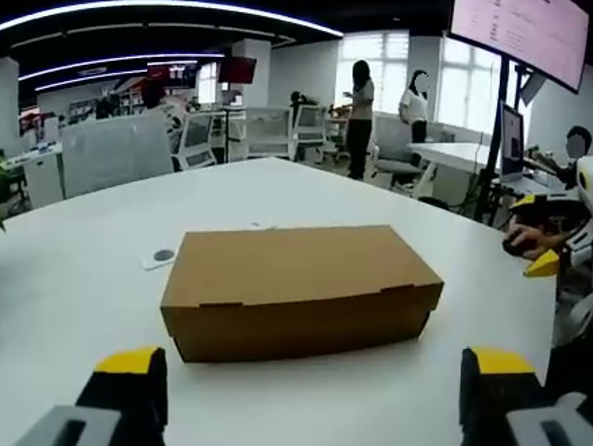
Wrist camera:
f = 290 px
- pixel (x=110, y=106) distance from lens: 2178 mm
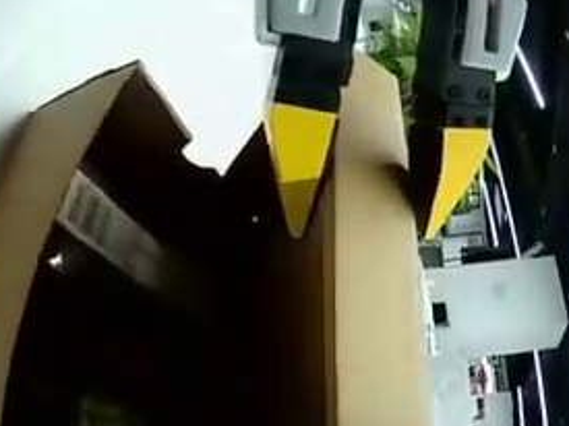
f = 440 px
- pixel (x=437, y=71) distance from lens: 152 mm
